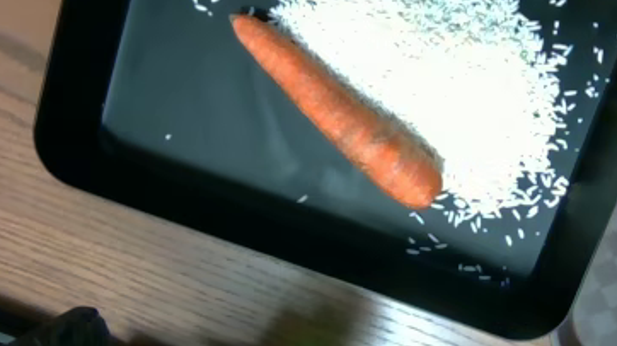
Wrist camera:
What's the camera depth reading for the spot at pixel column 479, row 271 (cm)?

29.2 cm

depth from camera for the spot at pixel column 340, row 132
In cm, please.

27.0 cm

How far is it from the spot at pixel column 208, row 106 over to the spot at pixel column 67, row 224 (cm)?

11.1 cm

What distance separates the spot at pixel column 338, row 176 from the camera (cm)?

29.7 cm

If I drew a straight line from the spot at pixel column 479, row 271 to the spot at pixel column 338, row 176, how long would it be (cm)?

9.1 cm

What depth would a depth sensor at the camera report for the spot at pixel column 208, row 106 (cm)?

30.3 cm

Compute the norm of the vector from the spot at pixel column 413, row 239 to the spot at pixel column 340, row 132. In cm, please.

7.3 cm

